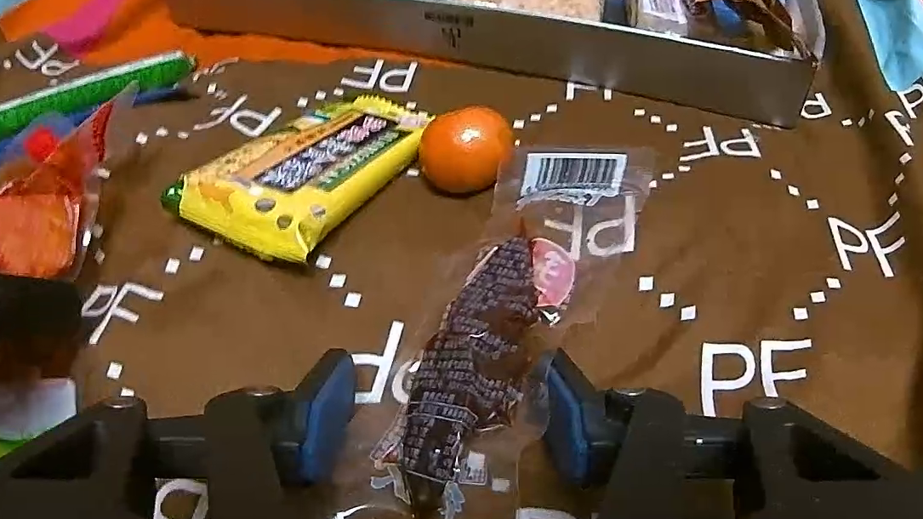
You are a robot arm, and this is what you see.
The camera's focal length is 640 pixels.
In comparison to the dark dried snack, how is the silver tin tray at (438, 42) placed relative to the camera: closer or farther?
=> Farther.
Is the orange snack pouch to the left or right of the mandarin in the image?
=> Left.
In the photo, is the silver tin tray at (438, 42) further right or further left than the orange snack pouch?
=> Right.
Taking the yellow cracker pack as the fixed target, in which direction, right or left, must the dark dried snack travel within the frame?
=> Left.
in terms of distance from the camera, is the dark dried snack farther or closer than the mandarin?
=> Closer.
Is the width of the mandarin over 1.8 centimeters? Answer yes or no.
=> Yes.
Would carrying the orange snack pouch to the silver tin tray at (438, 42) move it farther from the camera or closer to the camera?
=> Farther.
Within the camera frame, is the silver tin tray at (438, 42) situated up or down from the dark dried snack?
=> Up.
